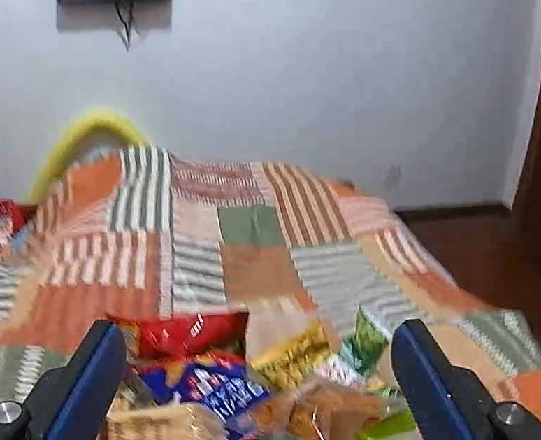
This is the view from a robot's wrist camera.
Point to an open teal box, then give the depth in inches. Not in frame
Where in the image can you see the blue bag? (224, 392)
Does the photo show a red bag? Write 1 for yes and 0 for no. 1
